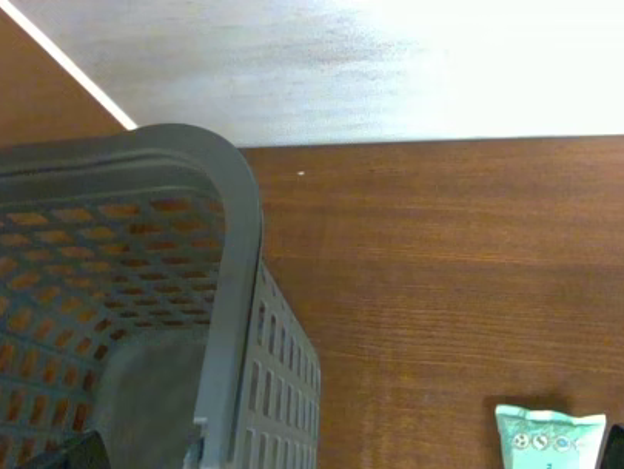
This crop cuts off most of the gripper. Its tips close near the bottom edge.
Left of the end effector or right of it, where's the green packet?

right

remaining gripper advance to the green packet? Use centimetres.

22.9cm

